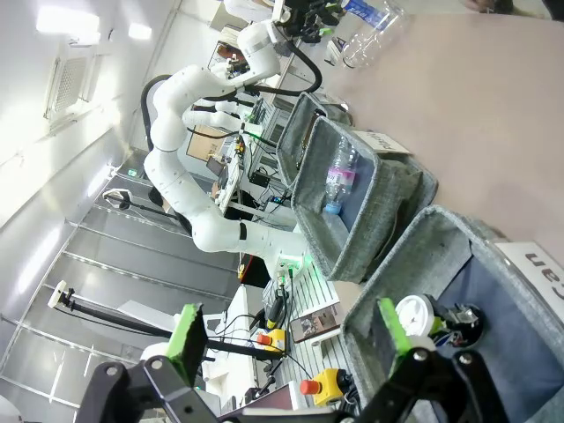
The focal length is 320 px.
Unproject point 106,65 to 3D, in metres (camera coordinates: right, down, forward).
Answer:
(-2.191, -1.897, 3.217)

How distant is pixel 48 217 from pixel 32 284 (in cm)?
84.6

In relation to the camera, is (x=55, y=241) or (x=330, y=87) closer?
(x=330, y=87)

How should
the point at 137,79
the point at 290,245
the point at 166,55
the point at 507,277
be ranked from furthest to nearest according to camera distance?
the point at 166,55
the point at 137,79
the point at 290,245
the point at 507,277

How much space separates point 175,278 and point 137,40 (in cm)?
351.1

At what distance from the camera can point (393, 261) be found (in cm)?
37.0

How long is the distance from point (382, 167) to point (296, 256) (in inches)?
27.83

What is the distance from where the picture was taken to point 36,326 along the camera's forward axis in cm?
260.5

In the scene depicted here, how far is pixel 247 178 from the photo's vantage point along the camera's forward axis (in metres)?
2.550

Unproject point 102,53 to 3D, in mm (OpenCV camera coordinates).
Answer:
(-2104, -1932, 2957)

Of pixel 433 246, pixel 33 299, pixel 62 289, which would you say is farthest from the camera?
pixel 33 299

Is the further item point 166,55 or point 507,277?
point 166,55

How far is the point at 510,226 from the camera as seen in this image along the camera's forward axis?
29.9 cm

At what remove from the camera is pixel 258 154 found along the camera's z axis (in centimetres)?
238.3

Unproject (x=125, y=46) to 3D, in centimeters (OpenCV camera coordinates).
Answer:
(-209.3, -229.8, 345.8)

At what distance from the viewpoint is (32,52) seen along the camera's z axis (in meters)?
1.732

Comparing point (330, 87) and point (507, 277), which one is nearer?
point (507, 277)

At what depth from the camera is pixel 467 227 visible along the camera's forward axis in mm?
272

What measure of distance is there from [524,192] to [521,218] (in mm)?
32

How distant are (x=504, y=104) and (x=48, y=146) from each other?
11.909 ft

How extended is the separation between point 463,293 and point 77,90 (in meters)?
3.728

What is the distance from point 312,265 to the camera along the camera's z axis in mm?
1026

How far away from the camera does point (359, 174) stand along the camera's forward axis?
64.7 cm
